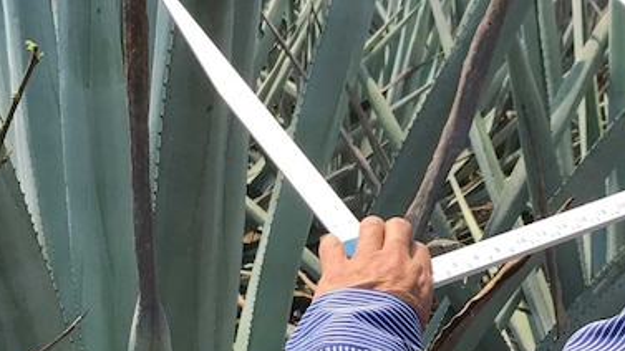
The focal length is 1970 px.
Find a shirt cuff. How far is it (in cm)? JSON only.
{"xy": [357, 325], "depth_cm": 154.1}
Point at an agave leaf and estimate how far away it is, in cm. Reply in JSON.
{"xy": [203, 171], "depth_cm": 219.4}
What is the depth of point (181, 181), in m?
2.199
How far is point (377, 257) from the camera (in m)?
1.630
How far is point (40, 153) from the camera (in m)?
2.476
